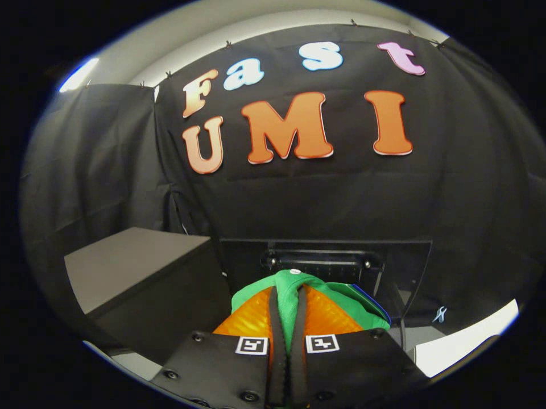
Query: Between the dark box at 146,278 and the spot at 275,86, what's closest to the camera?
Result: dark box at 146,278
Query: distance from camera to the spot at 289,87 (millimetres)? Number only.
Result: 677
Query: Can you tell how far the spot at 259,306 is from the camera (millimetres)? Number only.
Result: 101
